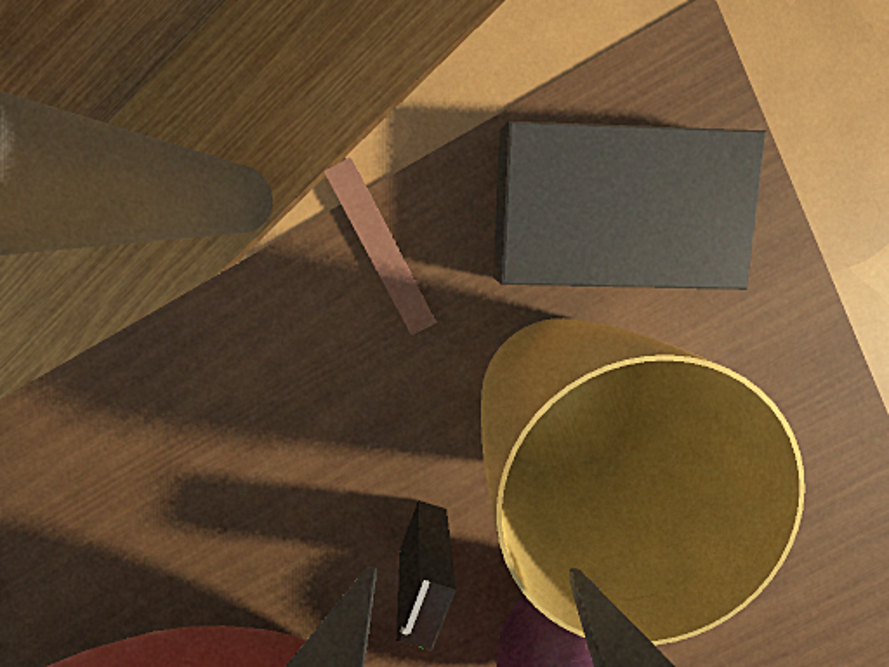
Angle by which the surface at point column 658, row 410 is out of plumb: 6°
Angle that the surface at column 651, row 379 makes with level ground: 83°
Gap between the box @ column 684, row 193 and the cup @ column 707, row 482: 0.01 m
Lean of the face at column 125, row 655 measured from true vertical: 18°
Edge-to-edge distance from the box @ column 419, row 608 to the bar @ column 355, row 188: 0.06 m
